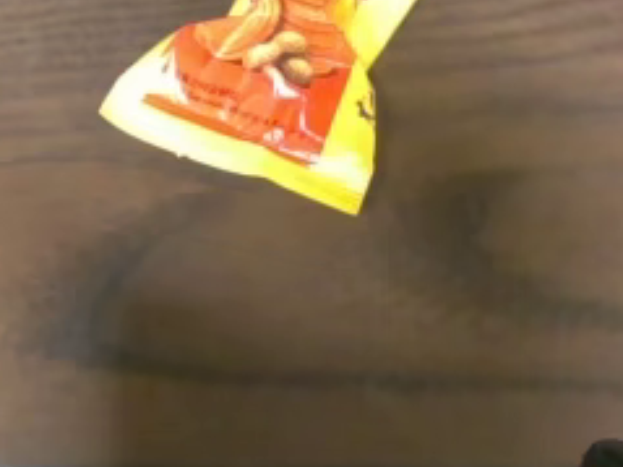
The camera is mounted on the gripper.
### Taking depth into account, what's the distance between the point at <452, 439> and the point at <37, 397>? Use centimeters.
9.7

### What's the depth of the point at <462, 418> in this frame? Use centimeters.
20.8

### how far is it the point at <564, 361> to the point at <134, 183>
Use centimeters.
11.3

